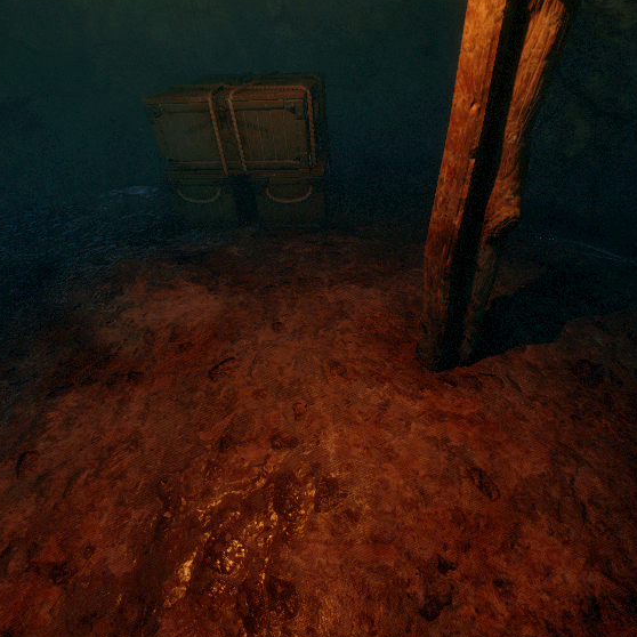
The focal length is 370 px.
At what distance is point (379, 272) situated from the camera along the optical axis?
4.34 meters

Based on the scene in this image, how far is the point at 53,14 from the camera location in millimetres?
7161

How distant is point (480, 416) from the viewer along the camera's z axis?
2669 mm

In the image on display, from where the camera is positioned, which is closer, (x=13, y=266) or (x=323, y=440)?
(x=323, y=440)

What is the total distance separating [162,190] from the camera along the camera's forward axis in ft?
22.9

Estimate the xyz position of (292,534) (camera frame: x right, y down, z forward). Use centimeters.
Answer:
(-15, 128, 216)

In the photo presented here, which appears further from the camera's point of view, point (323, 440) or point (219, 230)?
point (219, 230)

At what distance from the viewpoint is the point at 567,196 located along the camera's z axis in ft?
16.8

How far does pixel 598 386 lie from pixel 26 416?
4.55 metres

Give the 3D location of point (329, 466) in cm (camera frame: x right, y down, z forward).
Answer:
(8, 100, 247)

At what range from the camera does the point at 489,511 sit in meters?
2.15

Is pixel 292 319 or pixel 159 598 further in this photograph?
pixel 292 319

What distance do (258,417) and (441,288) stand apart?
5.46 feet

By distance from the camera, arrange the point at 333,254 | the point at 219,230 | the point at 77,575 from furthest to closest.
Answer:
the point at 219,230 → the point at 333,254 → the point at 77,575

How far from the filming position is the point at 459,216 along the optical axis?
2.18 meters

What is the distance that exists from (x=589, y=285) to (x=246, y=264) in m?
3.91

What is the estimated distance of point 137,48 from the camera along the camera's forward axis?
293 inches

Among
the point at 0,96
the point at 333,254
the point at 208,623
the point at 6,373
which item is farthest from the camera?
the point at 0,96

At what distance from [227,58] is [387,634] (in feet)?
31.3

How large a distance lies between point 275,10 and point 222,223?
4.68m

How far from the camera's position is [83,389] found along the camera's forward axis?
3188 millimetres

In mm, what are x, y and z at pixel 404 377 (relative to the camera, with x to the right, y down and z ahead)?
(716, 487, 2991)

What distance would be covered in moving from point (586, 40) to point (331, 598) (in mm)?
6375
